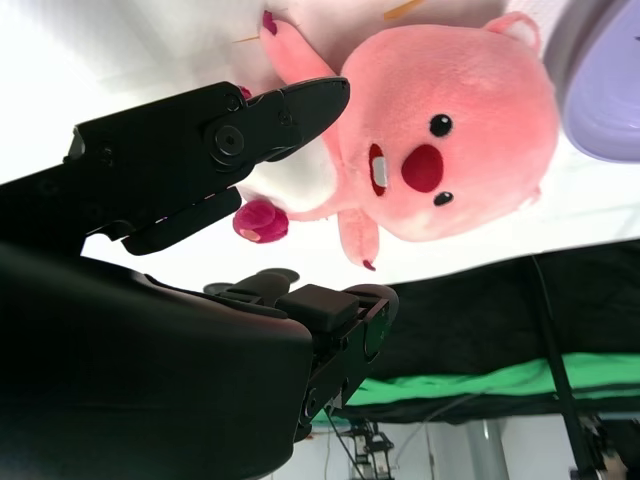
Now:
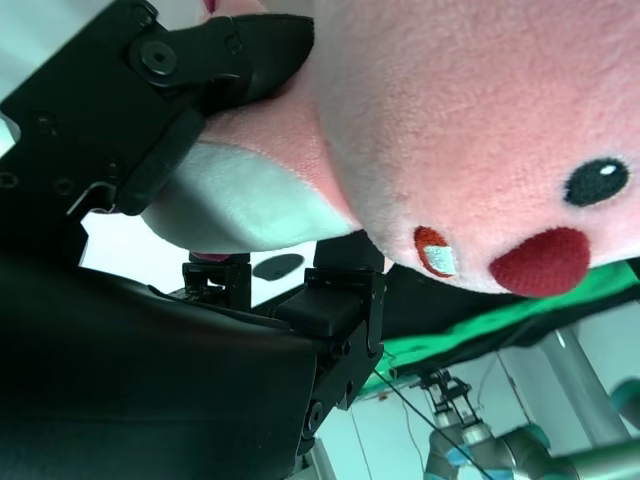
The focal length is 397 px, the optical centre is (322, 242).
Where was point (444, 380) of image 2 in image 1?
[371, 433]
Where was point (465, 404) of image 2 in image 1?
[384, 460]
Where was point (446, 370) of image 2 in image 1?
[376, 424]
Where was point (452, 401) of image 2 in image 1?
[373, 454]
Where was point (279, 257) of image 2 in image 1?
[287, 268]
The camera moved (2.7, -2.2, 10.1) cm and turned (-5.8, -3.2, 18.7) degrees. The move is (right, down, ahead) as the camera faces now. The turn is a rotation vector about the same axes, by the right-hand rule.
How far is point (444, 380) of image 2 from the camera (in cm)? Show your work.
In image 1: (371, 433)
Lens distortion: small
Corrected for the turn = (371, 433) rotated by (5.8, 3.2, -18.7) degrees = (442, 360)
Shift in y = 360 - 380 = -20 px
Pixels from centre = 360 - 242 = 118 px
Depth = (focal length * move down - pixels from centre * move ahead) / shift = (397 * (-2.2) - 118 * 10.1) / (-20) = (-873.4 - 1191.8) / (-20) = -2065.2 / (-20) = 103.3 cm
